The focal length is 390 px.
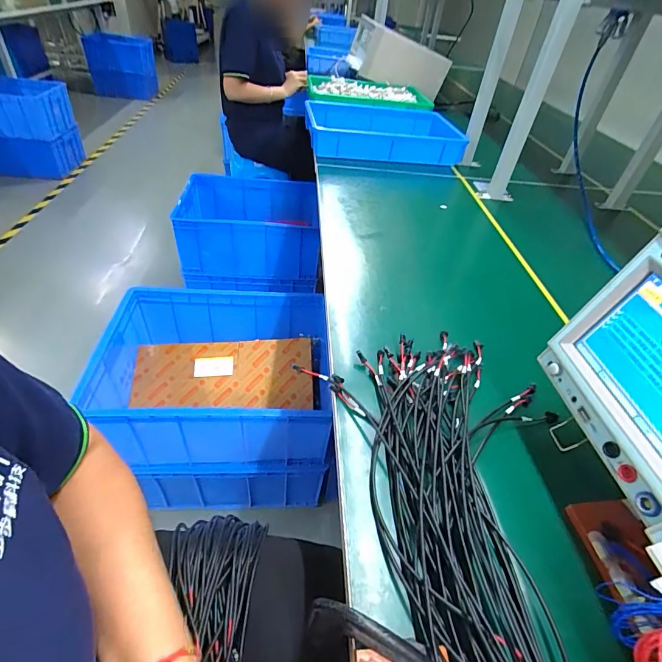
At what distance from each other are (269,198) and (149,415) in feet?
3.860

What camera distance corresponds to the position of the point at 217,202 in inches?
68.45

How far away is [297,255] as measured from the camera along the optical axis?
4.686 ft

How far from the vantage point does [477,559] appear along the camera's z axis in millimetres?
353

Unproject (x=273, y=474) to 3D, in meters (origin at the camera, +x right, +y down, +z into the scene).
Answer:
(-0.139, 0.345, 0.940)

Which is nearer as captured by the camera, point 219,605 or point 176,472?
point 219,605

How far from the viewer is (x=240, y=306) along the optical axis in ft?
3.539

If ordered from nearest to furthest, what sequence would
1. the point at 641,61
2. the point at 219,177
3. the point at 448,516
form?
1. the point at 448,516
2. the point at 641,61
3. the point at 219,177

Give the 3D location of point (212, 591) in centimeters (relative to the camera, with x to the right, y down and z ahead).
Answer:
(-12.3, 26.9, 40.2)

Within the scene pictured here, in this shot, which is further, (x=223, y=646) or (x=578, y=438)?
(x=578, y=438)

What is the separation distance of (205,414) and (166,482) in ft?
0.929

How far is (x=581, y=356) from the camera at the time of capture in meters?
0.389

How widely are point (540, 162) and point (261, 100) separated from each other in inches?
45.16

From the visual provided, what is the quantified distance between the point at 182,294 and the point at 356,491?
2.644 feet

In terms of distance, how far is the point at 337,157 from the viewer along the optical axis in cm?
106.2

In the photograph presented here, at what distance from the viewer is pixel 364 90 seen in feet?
4.844

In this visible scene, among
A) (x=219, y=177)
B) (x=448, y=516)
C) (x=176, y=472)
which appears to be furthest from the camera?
(x=219, y=177)

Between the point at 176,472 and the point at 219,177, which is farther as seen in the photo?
the point at 219,177

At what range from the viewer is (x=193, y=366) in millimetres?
1012

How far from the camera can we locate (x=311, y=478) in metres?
0.954

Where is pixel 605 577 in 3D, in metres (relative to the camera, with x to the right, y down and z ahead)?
(0.243, 0.217, 0.345)

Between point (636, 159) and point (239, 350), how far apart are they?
3.691ft

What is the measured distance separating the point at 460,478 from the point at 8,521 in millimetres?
361
